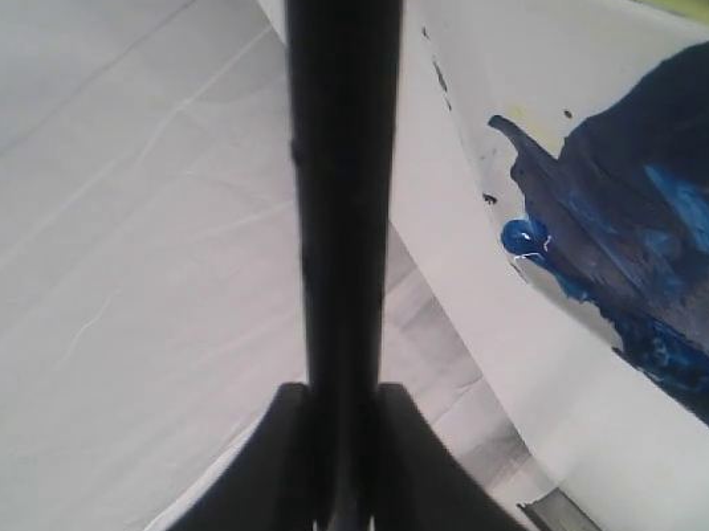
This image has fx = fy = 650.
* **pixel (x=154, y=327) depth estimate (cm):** 59
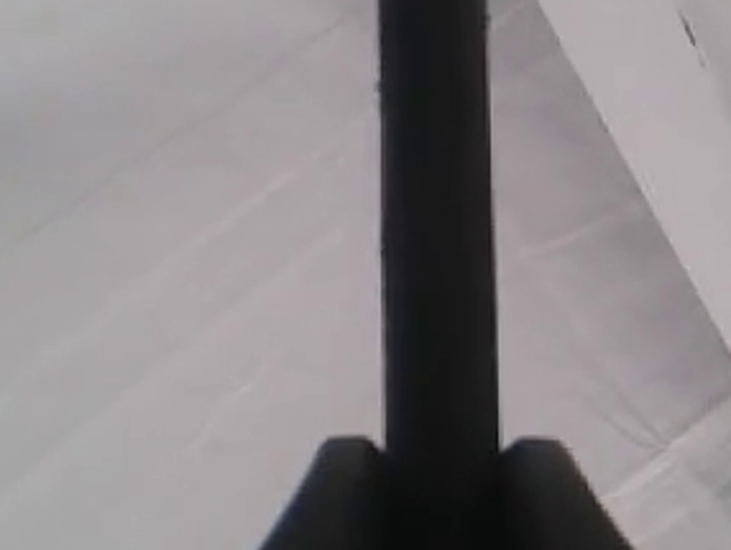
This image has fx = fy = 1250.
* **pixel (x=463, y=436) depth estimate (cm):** 10
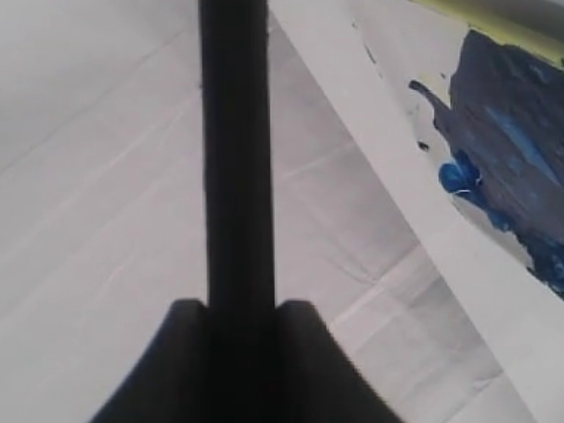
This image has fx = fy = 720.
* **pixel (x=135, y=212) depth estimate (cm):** 70
